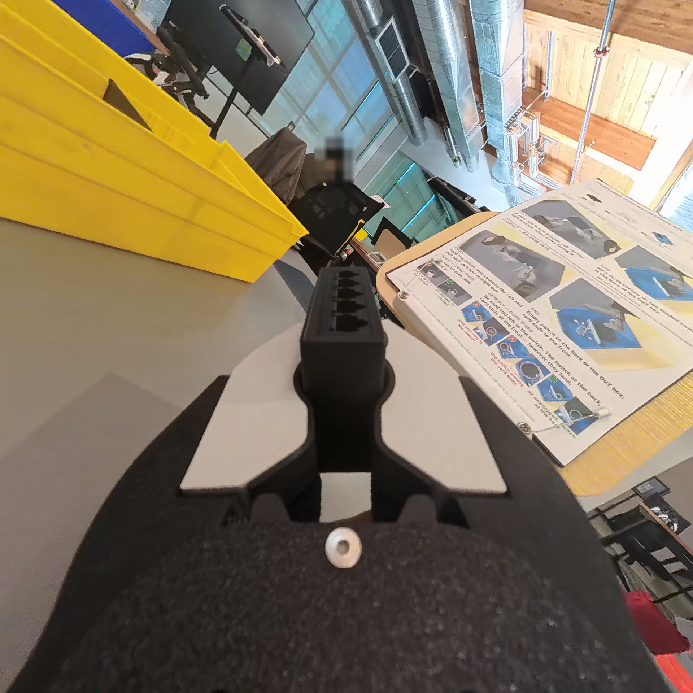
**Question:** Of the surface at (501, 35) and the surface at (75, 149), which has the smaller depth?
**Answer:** the surface at (75, 149)

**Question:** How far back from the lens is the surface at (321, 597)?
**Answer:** 4.4 cm

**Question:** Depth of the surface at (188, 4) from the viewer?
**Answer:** 248.5 cm

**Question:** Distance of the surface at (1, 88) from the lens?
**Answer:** 14.5 cm

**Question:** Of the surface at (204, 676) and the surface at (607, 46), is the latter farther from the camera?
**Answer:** yes

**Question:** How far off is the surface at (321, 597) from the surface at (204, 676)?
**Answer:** 1.6 cm

